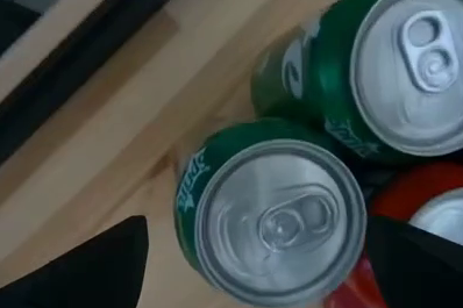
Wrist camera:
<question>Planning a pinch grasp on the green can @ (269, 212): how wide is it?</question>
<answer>About 6.2 centimeters, judging by the image.</answer>
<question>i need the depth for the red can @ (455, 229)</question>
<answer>Roughly 12.3 centimeters.</answer>
